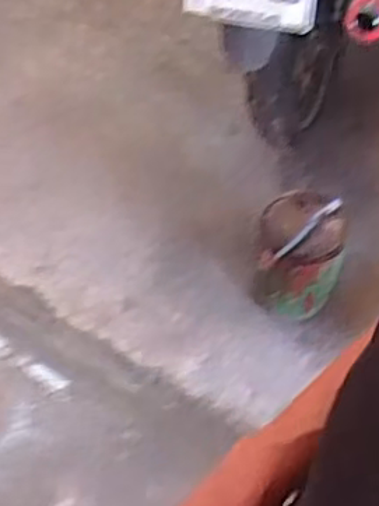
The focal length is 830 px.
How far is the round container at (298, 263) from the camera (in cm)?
159.9
